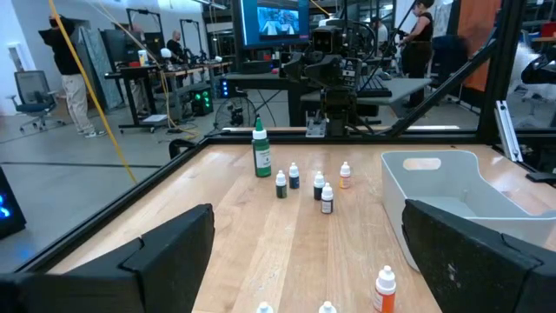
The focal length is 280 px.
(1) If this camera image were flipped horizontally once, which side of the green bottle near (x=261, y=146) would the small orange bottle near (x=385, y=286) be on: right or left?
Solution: Left.
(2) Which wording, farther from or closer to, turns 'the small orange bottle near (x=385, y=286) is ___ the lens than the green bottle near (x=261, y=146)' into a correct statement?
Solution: Closer to.
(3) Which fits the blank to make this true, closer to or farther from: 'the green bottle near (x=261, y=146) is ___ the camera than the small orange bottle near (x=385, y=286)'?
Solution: Farther from.
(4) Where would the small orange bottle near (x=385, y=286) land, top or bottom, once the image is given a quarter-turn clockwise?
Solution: Bottom.
